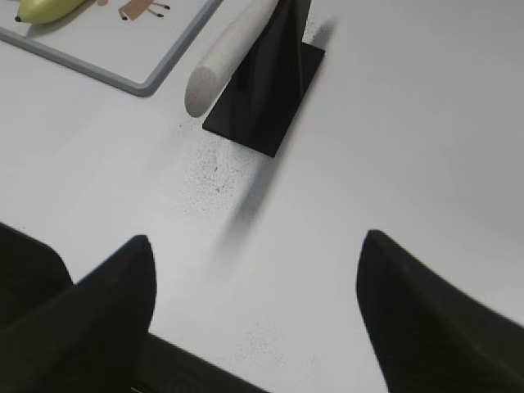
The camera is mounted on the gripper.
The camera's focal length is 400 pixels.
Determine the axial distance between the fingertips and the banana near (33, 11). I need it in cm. Around 34.4 cm
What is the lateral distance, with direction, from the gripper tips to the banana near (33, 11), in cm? Left: 21.8 cm
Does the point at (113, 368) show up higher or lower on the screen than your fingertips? Lower
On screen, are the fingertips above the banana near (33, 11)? No
